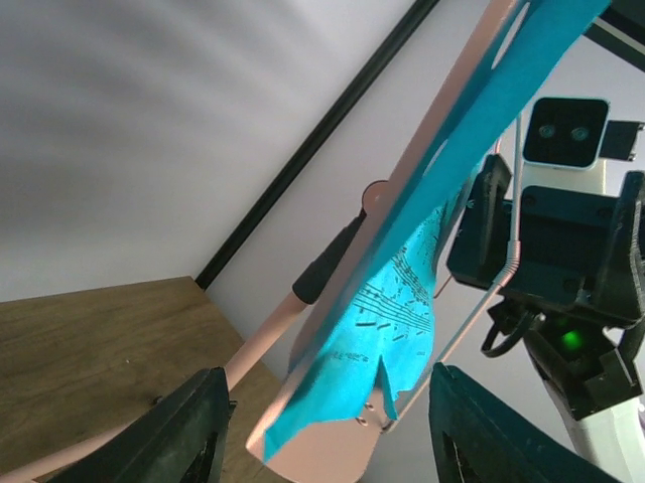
**How far apart, point to point, are pixel x=472, y=201 and pixel x=2, y=167?
1. 0.254 meters
2. 0.529 meters**
2.

**How far apart, point to point, are pixel x=99, y=324 and pixel x=273, y=243?
1. 0.735 meters
2. 0.425 meters
3. 2.195 meters
4. 1.270 meters**
2.

**How far apart, point to point, are pixel x=578, y=436 and pixel x=605, y=103?
1. 0.291 meters
2. 0.437 meters**
1.

**Distance from camera to pixel x=605, y=103: does it exceed 0.3 meters?
1. No
2. Yes**
1.

**What's the depth to pixel x=472, y=201?
1. 0.202 meters
2. 0.313 meters**
1.

**How much farther into the scene does pixel x=2, y=167 lie than pixel x=578, y=436?
1. 0.217 meters
2. 0.054 meters
3. 0.433 meters
4. 0.108 meters**
4.

**Which is at less depth: pixel x=261, y=187 or pixel x=99, y=324?
1. pixel x=99, y=324
2. pixel x=261, y=187**
1.

**Estimate depth: pixel x=273, y=243.
1. 1.702 meters
2. 0.988 meters**
2.

